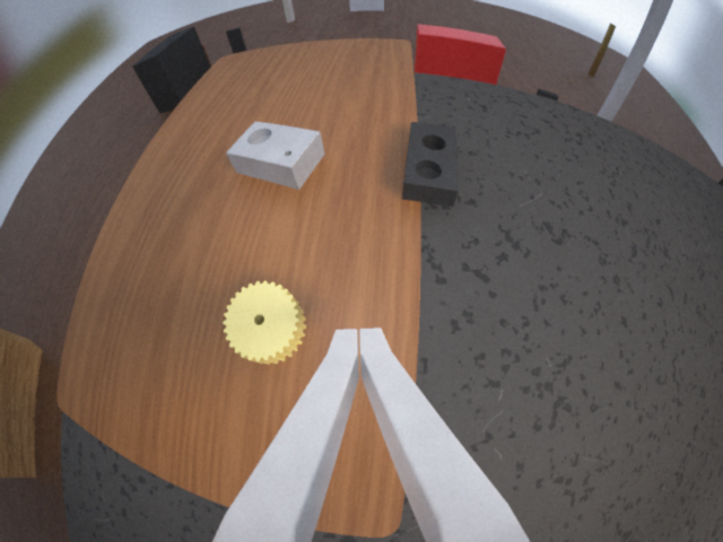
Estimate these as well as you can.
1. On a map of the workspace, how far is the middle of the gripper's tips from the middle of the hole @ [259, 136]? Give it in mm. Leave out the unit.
177
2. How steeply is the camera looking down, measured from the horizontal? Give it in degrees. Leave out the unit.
66
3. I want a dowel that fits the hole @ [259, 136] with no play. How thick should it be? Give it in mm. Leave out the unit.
20
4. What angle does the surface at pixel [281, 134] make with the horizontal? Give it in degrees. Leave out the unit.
0
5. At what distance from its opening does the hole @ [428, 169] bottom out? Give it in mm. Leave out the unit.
7
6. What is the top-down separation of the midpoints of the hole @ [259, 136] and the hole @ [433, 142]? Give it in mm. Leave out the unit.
135
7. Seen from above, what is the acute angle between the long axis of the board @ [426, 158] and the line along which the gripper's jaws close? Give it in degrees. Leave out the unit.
77
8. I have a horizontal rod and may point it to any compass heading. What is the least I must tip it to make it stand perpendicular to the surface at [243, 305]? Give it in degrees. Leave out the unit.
90
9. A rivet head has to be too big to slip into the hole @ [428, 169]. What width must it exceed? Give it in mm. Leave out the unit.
18
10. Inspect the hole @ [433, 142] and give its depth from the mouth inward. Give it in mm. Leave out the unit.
12
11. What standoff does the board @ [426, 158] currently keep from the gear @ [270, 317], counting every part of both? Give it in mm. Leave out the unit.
100
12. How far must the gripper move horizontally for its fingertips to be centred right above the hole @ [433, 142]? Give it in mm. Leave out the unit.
156
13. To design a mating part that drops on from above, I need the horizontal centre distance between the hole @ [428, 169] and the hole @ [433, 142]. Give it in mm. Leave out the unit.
30
